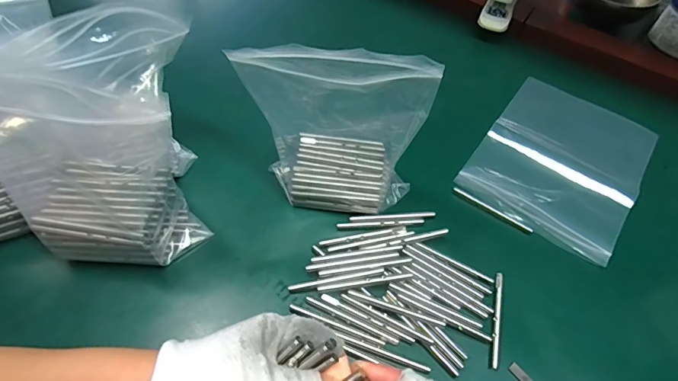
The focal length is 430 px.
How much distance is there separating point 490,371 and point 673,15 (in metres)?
0.451

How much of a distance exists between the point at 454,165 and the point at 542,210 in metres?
0.090

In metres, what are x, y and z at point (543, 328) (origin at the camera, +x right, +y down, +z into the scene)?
(0.164, 0.110, 0.345)

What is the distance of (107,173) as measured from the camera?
0.346 meters

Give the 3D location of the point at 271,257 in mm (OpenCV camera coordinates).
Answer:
(-57, 57, 367)

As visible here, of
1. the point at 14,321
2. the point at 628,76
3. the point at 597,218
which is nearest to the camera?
the point at 14,321

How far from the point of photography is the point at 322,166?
0.388 meters

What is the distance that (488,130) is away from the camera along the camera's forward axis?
452 millimetres

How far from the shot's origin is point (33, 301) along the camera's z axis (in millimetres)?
341

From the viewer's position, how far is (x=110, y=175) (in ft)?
1.134

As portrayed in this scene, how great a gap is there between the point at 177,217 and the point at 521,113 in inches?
14.55

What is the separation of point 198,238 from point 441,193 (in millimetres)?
225

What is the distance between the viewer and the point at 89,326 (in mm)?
331

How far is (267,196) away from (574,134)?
1.086 ft

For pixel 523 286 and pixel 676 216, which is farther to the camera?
pixel 676 216

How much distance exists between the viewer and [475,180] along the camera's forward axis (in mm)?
415

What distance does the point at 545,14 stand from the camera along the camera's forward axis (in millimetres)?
557

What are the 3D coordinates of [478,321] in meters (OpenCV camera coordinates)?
(0.110, 0.103, 0.341)

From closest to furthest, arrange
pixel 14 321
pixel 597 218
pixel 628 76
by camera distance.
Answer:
pixel 14 321 < pixel 597 218 < pixel 628 76

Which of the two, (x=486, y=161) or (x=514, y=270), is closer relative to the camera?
(x=514, y=270)

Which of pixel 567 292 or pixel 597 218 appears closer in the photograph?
pixel 567 292

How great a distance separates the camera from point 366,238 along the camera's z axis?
0.378 m

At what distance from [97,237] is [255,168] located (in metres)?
0.148
